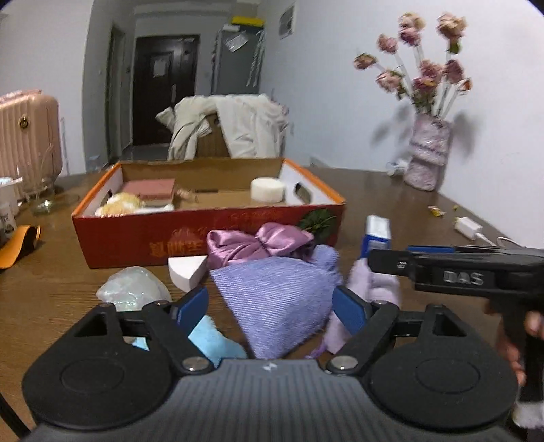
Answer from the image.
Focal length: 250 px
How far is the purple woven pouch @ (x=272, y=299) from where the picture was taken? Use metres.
Relative to the camera, the purple woven pouch @ (x=272, y=299) sits at a depth of 0.199 m.
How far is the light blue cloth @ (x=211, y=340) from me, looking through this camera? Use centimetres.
Measured from the camera, the light blue cloth @ (x=211, y=340) is 16.3 cm away.
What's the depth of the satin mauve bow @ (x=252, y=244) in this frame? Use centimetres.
The camera sees the satin mauve bow @ (x=252, y=244) at a depth of 25.2 cm.
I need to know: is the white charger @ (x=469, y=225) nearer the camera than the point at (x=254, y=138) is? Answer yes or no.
Yes.
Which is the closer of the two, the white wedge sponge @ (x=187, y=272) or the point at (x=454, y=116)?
Comparing the white wedge sponge @ (x=187, y=272) and the point at (x=454, y=116), the smaller distance from the camera belongs to the white wedge sponge @ (x=187, y=272).
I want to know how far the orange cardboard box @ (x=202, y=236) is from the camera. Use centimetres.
Measured from the camera, the orange cardboard box @ (x=202, y=236) is 26.7 cm away.
